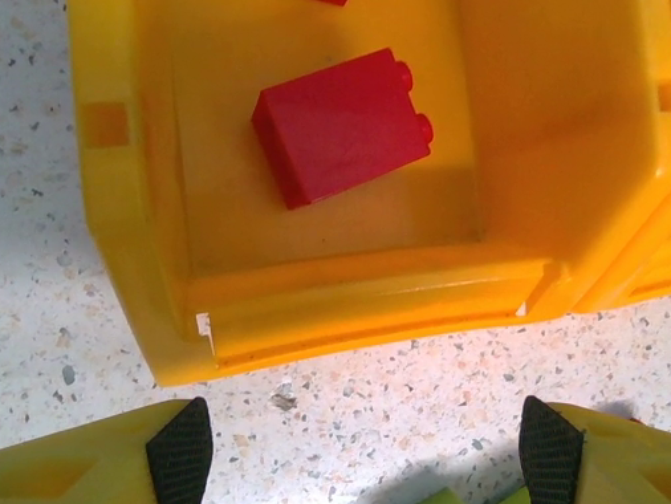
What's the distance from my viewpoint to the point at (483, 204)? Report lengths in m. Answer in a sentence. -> The point at (483, 204) has a depth from the camera of 0.177 meters.
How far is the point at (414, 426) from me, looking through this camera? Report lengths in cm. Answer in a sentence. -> The point at (414, 426) lies at roughly 17.9 centimeters from the camera.
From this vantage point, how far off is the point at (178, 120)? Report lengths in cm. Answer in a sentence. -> Measured from the camera, the point at (178, 120) is 15.7 centimeters away.
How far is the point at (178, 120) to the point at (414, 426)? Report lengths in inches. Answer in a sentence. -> A string stretched from the point at (178, 120) to the point at (414, 426) would measure 5.0 inches.
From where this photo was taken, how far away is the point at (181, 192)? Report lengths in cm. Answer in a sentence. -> The camera sees the point at (181, 192) at a depth of 14.8 centimeters.
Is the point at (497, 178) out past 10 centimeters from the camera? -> Yep
